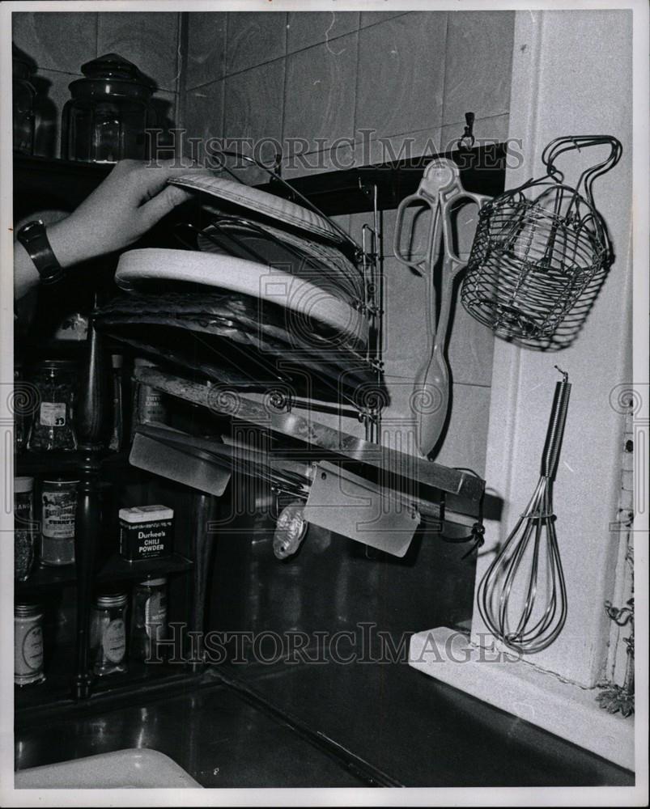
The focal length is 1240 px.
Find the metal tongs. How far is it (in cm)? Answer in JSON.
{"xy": [440, 238], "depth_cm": 129.7}
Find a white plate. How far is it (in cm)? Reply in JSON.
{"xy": [244, 284], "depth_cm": 107.0}
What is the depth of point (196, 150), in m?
1.69
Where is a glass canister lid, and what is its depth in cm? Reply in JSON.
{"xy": [113, 76], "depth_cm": 150.5}
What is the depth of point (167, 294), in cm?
111.1
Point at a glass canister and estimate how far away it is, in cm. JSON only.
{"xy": [23, 101], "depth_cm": 150.6}
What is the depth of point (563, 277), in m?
1.15
